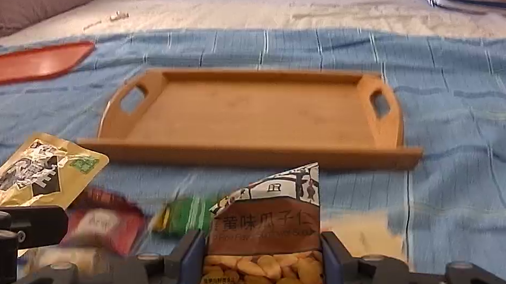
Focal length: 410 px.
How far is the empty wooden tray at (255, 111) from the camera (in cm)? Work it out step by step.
True span ≈ 35.5 cm
Edge pixels: (103, 113), (404, 122)
Apparent span = √((404 - 103)² + (122 - 113)²) = 301 px
Distance = focal length · true span / apparent span = 410 · 35.5 / 301 = 48.4 cm
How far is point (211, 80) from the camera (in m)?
0.62
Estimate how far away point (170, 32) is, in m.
0.93
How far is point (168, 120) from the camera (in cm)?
51.1
